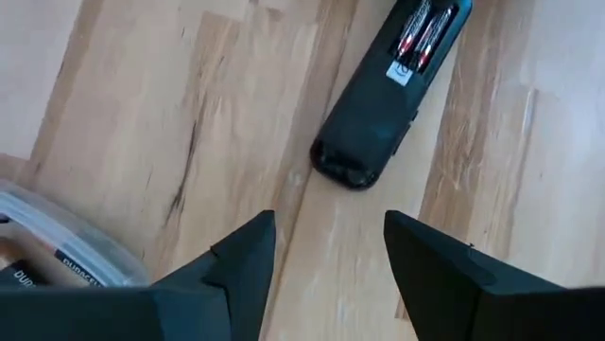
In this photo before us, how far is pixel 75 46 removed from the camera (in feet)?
0.54

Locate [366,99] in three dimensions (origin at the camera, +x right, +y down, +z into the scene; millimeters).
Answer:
(33, -39, 166)

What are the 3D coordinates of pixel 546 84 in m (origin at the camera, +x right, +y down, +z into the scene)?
(0.159, -0.058, 0.199)

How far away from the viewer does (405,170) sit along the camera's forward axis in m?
0.18

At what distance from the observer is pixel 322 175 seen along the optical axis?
0.585 ft

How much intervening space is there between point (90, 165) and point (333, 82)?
143 millimetres

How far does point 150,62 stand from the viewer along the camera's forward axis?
170mm

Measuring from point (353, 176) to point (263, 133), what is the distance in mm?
57

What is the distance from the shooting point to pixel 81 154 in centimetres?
16.3

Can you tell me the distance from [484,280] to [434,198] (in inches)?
5.26

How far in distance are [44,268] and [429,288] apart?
184 millimetres

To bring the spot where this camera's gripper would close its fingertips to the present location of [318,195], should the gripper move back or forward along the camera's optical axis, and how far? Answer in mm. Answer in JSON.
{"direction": "forward", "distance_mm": 68}

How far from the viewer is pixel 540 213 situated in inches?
7.61

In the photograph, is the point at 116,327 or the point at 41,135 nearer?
the point at 116,327

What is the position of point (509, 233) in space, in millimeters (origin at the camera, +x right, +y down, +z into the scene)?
(129, 38, 190)

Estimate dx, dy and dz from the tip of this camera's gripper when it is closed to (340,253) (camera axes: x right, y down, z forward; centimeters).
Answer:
(1.1, 2.8, 6.8)

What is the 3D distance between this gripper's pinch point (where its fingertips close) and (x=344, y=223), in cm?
7.1

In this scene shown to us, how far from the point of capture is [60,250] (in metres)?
0.13

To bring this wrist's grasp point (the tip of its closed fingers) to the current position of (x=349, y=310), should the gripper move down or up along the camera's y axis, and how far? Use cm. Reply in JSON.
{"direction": "down", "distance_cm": 6.0}

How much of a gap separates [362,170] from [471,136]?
8.0 cm

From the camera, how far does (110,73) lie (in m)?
0.17

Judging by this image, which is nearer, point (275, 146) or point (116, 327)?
point (116, 327)

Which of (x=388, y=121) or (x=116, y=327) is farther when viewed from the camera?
(x=388, y=121)

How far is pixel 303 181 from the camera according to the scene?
177 mm

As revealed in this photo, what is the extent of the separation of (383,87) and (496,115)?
0.09 metres

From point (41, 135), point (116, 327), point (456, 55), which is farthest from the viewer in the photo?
point (456, 55)

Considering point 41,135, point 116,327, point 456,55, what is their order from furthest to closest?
1. point 456,55
2. point 41,135
3. point 116,327
